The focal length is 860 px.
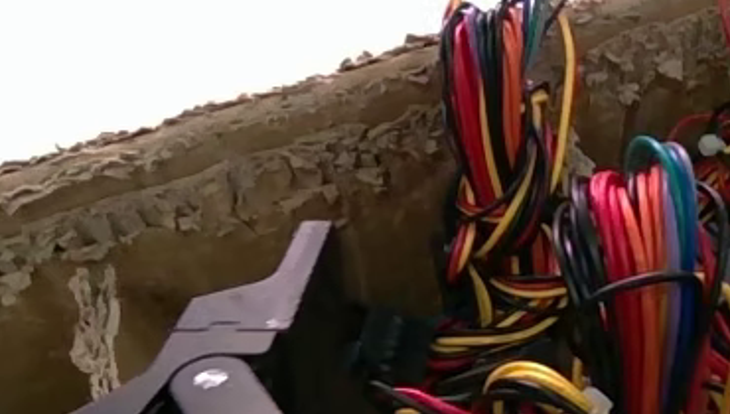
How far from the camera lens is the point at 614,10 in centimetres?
21.8

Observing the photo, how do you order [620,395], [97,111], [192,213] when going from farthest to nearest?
[97,111]
[192,213]
[620,395]

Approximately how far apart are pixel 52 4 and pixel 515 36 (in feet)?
2.03

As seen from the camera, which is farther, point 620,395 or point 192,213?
point 192,213

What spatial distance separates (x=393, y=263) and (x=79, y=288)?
0.270 feet

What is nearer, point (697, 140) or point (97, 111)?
point (697, 140)

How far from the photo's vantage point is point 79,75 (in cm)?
66.1

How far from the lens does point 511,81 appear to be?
0.590 feet

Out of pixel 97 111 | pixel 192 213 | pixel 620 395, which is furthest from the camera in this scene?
pixel 97 111

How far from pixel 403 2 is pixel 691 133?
0.43 m

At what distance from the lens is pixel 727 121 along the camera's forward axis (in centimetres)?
21.9

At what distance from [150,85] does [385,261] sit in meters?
0.43

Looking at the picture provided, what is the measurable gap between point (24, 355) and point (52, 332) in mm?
10

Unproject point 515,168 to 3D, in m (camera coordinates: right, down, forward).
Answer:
(0.034, -0.009, 0.188)

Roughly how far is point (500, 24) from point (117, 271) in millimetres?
113

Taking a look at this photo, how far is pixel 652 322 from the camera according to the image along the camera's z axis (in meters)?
0.14

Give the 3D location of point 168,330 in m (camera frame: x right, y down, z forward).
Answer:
(-0.050, 0.032, 0.234)

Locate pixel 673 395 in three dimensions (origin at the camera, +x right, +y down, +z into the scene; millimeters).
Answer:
(54, 33, 143)

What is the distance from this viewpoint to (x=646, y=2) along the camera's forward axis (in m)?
0.22

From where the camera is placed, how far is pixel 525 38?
0.18m

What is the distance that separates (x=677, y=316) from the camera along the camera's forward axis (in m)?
0.14

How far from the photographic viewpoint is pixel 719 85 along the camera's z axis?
0.23 meters

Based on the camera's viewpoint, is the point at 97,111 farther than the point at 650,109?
Yes
